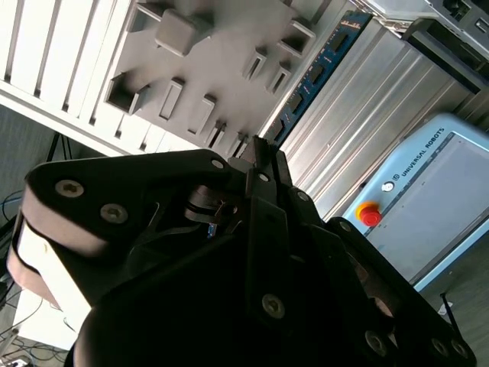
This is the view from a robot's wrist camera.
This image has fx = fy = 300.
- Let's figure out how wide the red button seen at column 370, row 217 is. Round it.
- Roughly 3 centimeters.
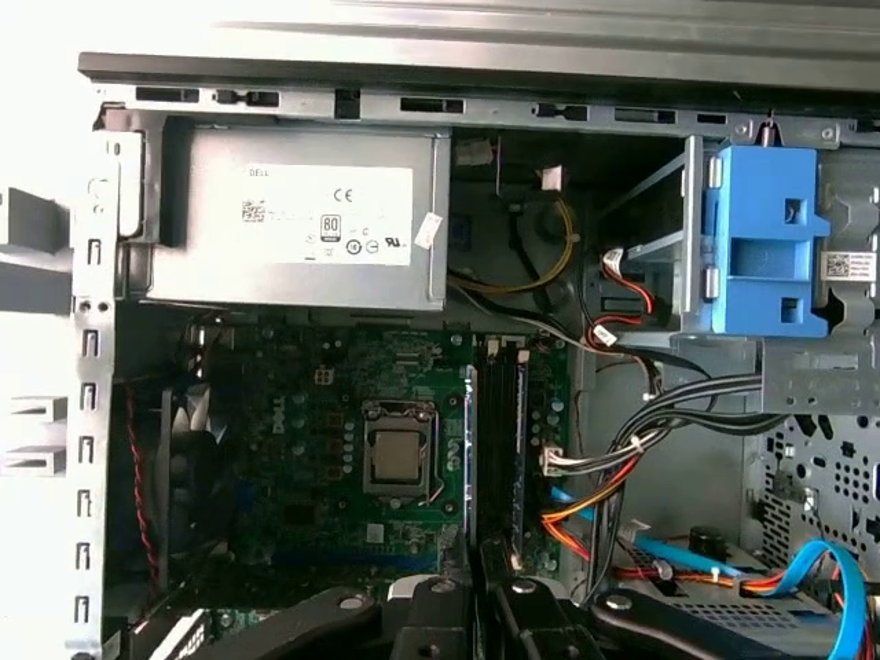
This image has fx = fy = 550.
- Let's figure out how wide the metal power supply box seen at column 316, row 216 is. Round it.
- Roughly 8 centimeters.
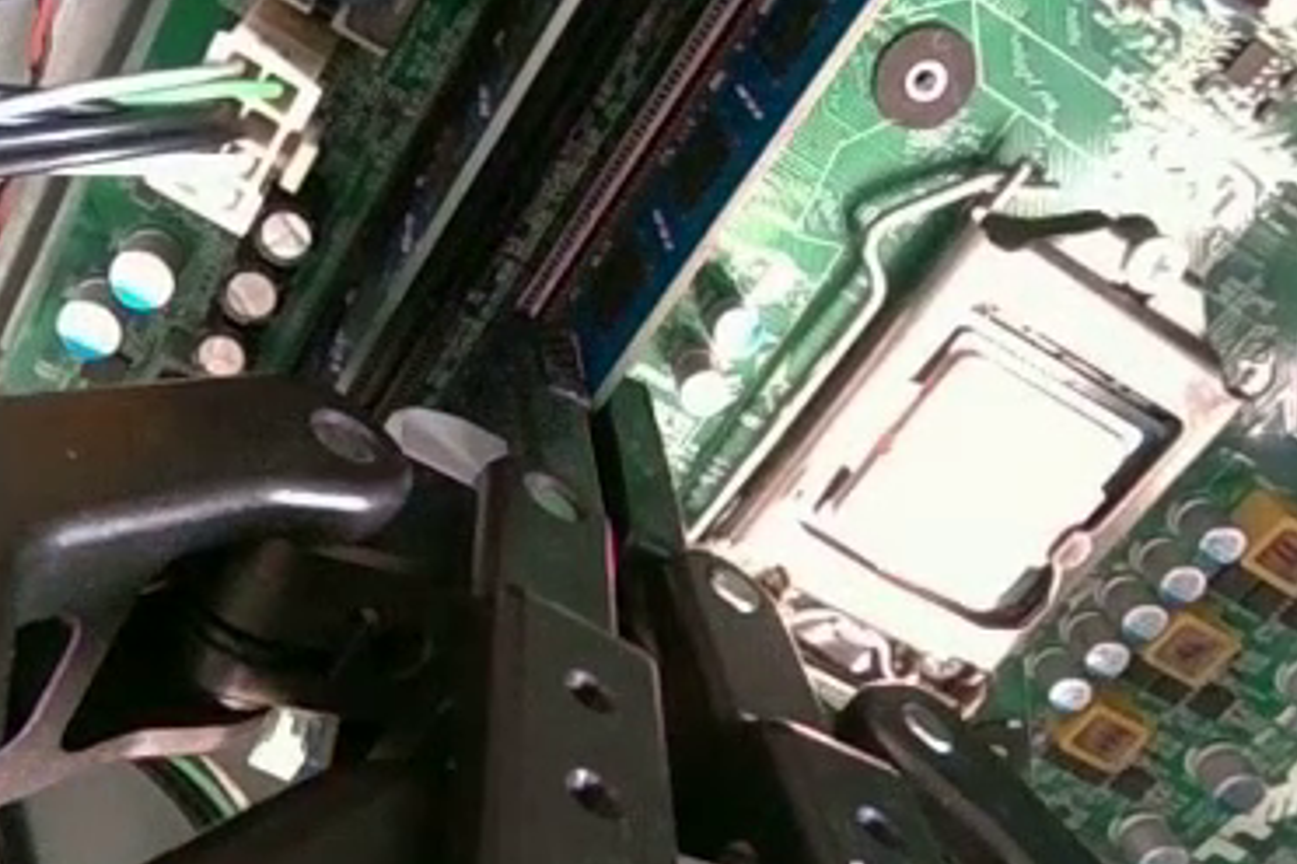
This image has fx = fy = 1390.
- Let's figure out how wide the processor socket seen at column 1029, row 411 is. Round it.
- Roughly 5 centimeters.
